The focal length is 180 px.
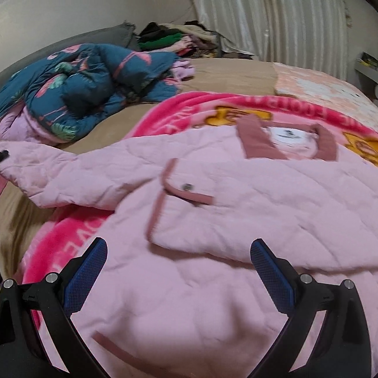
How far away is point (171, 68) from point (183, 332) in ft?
3.14

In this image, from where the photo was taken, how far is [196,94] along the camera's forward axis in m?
0.55

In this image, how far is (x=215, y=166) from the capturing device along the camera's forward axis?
267 mm

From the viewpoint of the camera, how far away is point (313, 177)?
0.705ft

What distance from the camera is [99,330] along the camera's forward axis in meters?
0.14

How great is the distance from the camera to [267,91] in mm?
609

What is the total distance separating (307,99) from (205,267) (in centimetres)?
72.0

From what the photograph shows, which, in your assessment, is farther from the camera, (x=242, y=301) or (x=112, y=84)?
(x=112, y=84)

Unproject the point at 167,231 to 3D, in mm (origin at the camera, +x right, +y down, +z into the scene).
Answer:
(-24, 48, 196)

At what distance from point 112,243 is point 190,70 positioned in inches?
37.23

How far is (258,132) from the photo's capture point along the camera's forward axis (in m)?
0.32

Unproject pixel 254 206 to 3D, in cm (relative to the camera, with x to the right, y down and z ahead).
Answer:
(7.8, 2.1, 20.3)

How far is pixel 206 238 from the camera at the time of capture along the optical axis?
188 millimetres

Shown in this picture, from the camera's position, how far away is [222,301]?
158mm

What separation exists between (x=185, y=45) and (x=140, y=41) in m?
0.55

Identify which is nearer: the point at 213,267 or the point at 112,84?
the point at 213,267

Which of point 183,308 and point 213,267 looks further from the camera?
point 213,267
